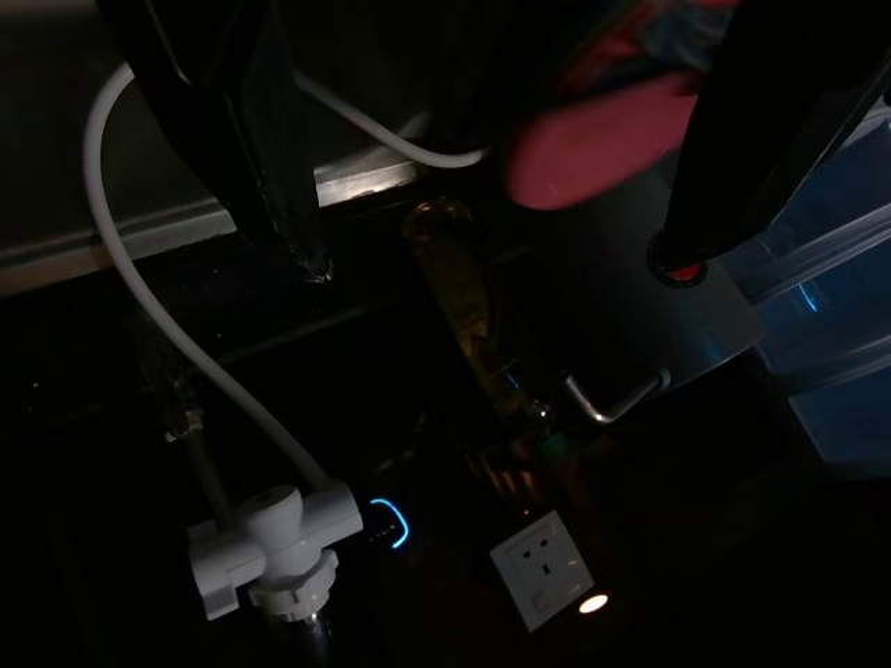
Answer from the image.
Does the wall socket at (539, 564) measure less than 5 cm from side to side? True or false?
false
